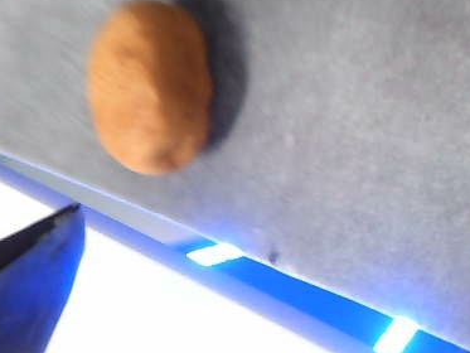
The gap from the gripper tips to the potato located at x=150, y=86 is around 0.167 m.
